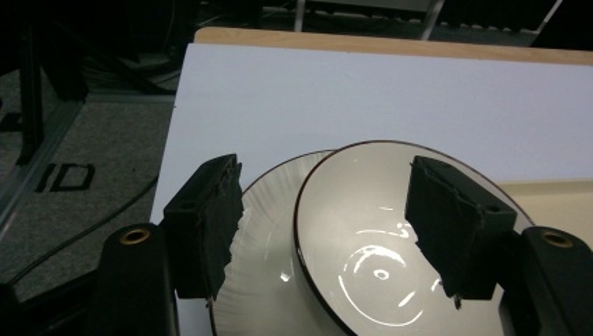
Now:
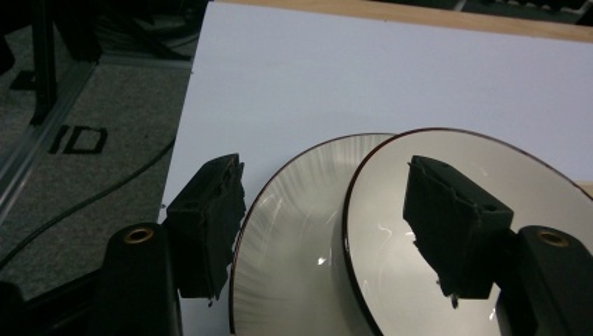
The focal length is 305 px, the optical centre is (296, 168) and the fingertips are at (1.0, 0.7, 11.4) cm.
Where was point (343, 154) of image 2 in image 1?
[307, 169]
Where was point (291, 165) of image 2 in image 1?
[261, 180]
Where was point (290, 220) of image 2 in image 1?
[262, 227]
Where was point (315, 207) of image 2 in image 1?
[284, 216]
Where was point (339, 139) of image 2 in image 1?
[303, 156]
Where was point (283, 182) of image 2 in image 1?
[254, 195]
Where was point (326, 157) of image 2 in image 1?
[292, 173]
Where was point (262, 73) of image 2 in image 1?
[238, 104]
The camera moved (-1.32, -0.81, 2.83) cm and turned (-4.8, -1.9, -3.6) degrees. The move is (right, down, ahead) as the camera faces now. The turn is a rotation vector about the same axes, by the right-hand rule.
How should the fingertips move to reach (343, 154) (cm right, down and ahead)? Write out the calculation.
Match in image 1: (307, 169)
Lens distortion: small
With the camera's turn undone = (307, 169) rotated by (4.8, 1.9, 3.6) degrees = (318, 144)
Parallax in x = 318 - 343 = -25 px
Pixels from centre = 318 - 296 = 22 px
Depth = (focal length · move right - pixels from centre · move ahead) / parallax = (305 · (-1.32) - 22 · 2.83) / (-25) = (-402.6 - 62.26) / (-25) = -464.86 / (-25) = 18.6 cm
Right of the camera = (x - centre x) · depth / focal length = (343 - 296) · 18.6 / 305 = 2.9 cm
Down from the camera = (y - centre y) · depth / focal length = (154 - 168) · 18.6 / 305 = -0.9 cm
From the fingertips = (right, down, depth) - fingertips = (2.9, -0.9, 18.6) - (1.0, 0.7, 11.4) = (1.9, -1.6, 7.2) cm
Would closing now pinch that exact spot? no
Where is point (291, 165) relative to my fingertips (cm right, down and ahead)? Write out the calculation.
Match in image 1: (261, 180)
Lens distortion: small
With the camera's turn undone = (261, 180) rotated by (4.8, 1.9, 3.6) degrees = (271, 153)
Parallax in x = 271 - 291 = -20 px
Pixels from centre = 271 - 296 = -25 px
Depth = (focal length · move right - pixels from centre · move ahead) / parallax = (305 · (-1.32) - (-25) · 2.83) / (-20) = (-402.6 - (-70.75)) / (-20) = -331.85 / (-20) = 16.6 cm
Right of the camera = (x - centre x) · depth / focal length = (291 - 296) · 16.6 / 305 = -0.3 cm
Down from the camera = (y - centre y) · depth / focal length = (165 - 168) · 16.6 / 305 = -0.2 cm
From the fingertips = (right, down, depth) - fingertips = (-0.3, -0.2, 16.6) - (1.0, 0.7, 11.4) = (-1.3, -0.9, 5.2) cm
Would closing now pinch that exact spot? no
